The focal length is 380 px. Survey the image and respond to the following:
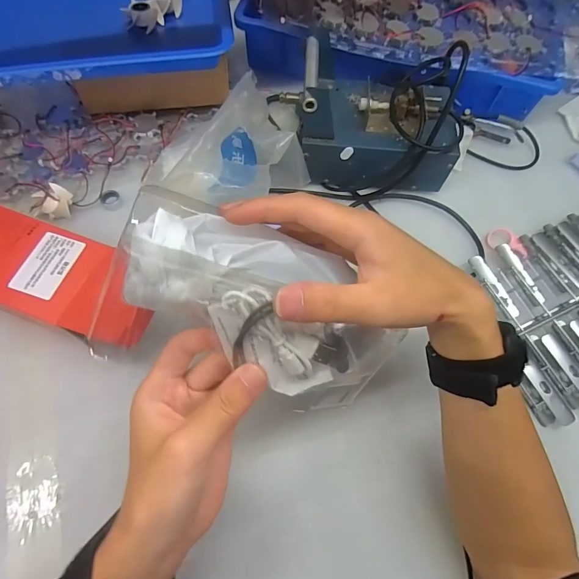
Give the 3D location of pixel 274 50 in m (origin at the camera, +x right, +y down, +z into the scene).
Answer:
(-0.021, -0.334, 0.526)

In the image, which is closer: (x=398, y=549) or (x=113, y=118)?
(x=398, y=549)

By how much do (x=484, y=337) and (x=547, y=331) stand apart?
0.228 meters

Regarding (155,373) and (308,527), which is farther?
(308,527)

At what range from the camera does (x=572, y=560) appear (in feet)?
0.843

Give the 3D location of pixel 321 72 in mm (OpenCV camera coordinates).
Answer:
(38, -255, 442)

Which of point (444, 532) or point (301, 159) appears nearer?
point (444, 532)

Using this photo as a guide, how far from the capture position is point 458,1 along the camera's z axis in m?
0.489

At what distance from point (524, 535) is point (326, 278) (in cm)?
22.2

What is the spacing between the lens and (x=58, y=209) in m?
0.425

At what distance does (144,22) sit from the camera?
1.442ft

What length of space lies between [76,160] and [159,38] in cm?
18.4

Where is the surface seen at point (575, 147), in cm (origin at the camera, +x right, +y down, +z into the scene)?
(38.7, -19.2, 51.0)

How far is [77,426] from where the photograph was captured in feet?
1.147

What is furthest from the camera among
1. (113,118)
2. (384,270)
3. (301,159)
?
(113,118)

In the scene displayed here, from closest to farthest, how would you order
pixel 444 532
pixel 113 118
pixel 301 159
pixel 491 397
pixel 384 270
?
pixel 384 270 < pixel 491 397 < pixel 444 532 < pixel 301 159 < pixel 113 118

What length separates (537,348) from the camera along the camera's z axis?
388 mm

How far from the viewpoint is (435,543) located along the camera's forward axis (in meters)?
0.323

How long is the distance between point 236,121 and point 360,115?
143mm

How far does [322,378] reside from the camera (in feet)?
0.763

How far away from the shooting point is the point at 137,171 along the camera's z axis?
0.477 metres

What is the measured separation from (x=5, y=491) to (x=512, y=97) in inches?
27.71

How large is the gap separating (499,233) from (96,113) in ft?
1.720
